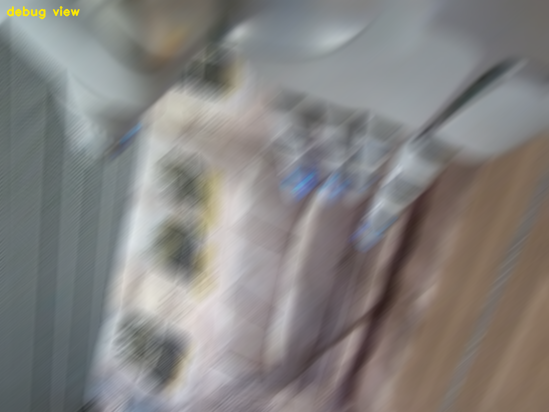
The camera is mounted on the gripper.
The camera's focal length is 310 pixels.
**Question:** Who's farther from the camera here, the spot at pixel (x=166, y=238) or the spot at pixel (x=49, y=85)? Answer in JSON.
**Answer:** {"result": "spot at pixel (x=49, y=85)"}

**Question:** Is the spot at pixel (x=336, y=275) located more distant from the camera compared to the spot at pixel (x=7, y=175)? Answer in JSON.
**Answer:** {"result": false}

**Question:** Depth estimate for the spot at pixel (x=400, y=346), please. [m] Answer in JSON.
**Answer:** {"result_m": 0.68}

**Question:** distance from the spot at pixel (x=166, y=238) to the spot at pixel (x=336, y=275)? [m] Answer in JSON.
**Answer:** {"result_m": 0.51}

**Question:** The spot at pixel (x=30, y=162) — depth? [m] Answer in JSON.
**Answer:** {"result_m": 1.37}

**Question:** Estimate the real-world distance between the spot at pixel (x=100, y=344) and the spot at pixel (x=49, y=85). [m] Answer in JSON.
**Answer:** {"result_m": 1.55}

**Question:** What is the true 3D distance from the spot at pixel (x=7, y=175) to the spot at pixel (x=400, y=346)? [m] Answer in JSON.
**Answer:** {"result_m": 1.52}

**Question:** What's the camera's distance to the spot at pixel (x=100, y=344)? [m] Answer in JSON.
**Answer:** {"result_m": 2.17}

